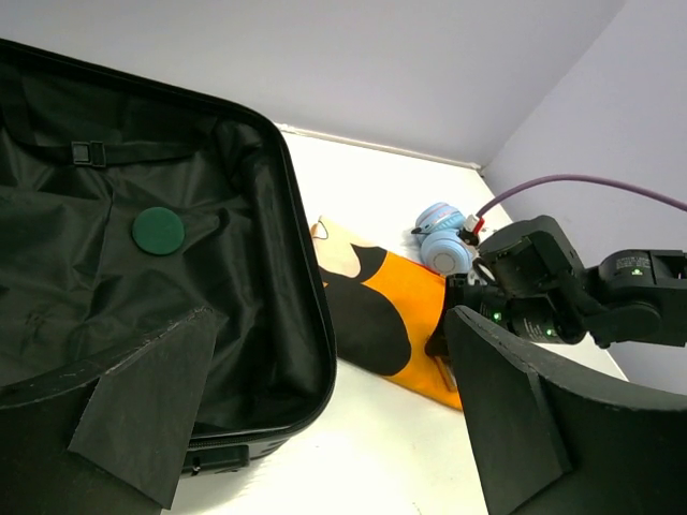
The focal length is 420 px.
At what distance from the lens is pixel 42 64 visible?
0.45 meters

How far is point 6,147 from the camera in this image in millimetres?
452

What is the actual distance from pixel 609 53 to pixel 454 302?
2.341 feet

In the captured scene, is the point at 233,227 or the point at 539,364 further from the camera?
the point at 233,227

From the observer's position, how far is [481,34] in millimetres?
767

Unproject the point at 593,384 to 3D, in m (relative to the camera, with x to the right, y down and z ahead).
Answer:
(0.046, 0.022, 0.077)

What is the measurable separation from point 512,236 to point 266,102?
53.5 centimetres

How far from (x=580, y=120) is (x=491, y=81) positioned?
0.21 metres

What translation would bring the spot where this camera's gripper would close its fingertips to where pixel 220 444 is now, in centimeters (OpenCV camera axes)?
(-8.1, 10.9, 13.8)

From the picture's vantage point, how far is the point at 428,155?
96.3 centimetres

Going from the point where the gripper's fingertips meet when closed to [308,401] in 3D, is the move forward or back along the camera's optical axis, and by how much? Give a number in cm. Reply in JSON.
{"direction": "forward", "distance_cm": 20.0}

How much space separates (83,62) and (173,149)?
0.13 m

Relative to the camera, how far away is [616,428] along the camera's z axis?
5.7 centimetres

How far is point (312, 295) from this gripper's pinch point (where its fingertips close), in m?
0.24

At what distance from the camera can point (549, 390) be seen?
0.08 metres

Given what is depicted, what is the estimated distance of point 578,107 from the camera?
0.88 metres

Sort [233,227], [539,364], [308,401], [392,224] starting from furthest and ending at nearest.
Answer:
[392,224] > [233,227] > [308,401] > [539,364]

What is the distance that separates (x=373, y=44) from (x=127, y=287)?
567 millimetres

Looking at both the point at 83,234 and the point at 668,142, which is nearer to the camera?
the point at 83,234

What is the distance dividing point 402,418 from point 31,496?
0.45 metres

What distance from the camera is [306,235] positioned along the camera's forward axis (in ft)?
1.43

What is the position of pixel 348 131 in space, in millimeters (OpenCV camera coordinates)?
(3, -269, 853)

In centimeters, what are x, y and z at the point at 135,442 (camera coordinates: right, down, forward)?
(-4.8, 4.1, 9.4)

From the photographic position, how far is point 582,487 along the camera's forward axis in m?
0.07

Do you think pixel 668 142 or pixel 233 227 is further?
pixel 668 142

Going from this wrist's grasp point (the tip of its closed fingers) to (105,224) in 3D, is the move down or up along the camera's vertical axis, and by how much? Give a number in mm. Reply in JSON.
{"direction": "up", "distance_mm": 56}

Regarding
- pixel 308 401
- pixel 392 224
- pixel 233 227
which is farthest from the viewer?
pixel 392 224
